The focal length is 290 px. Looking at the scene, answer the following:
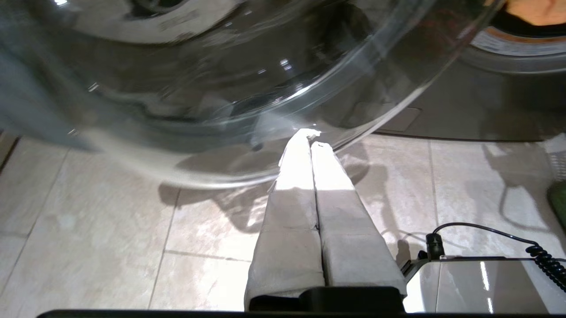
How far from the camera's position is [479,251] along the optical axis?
69.7 cm

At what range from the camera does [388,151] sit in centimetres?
80.3

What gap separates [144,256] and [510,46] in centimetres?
89.6

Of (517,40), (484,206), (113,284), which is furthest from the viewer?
(484,206)

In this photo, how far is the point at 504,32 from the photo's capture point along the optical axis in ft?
1.71

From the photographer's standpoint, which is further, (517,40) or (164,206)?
(164,206)

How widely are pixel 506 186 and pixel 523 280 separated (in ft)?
1.37

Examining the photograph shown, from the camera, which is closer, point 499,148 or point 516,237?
point 516,237

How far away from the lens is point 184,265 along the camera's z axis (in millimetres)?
677

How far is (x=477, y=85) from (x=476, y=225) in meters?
0.35

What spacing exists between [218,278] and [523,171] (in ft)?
2.81

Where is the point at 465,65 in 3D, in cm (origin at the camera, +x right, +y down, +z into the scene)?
(35.6, -19.3, 55.1)

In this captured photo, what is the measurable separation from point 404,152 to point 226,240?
0.54m

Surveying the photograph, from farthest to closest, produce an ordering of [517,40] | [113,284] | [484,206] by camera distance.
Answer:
[484,206]
[113,284]
[517,40]

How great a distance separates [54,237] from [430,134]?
39.51 inches

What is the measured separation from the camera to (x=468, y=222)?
2.377 ft

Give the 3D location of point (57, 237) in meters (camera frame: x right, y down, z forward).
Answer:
(-0.550, 0.181, 0.697)

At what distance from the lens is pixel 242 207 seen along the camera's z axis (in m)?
0.73

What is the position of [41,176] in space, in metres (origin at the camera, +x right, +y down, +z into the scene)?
(-0.641, 0.034, 0.758)

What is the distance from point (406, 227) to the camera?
2.359ft

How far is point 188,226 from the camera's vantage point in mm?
712

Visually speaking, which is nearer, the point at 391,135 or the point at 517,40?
the point at 517,40

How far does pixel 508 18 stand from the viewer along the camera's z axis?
49.7cm
